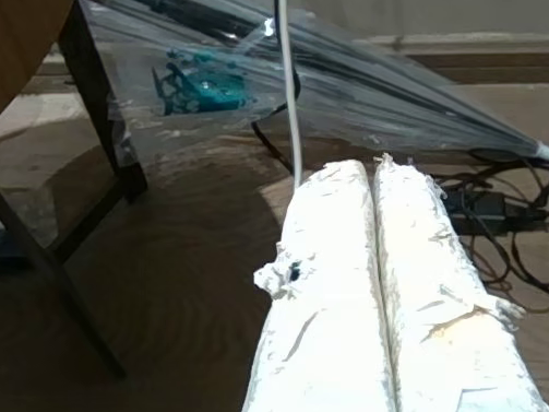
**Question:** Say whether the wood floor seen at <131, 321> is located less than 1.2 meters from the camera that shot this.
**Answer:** yes

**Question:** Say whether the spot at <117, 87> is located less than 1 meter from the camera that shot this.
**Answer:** yes

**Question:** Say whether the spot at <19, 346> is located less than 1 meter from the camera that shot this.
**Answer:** yes

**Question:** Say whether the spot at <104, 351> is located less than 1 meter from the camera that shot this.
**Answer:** yes

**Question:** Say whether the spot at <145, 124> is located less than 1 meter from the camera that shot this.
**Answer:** yes

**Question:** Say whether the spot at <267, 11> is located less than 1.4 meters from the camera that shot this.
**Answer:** yes

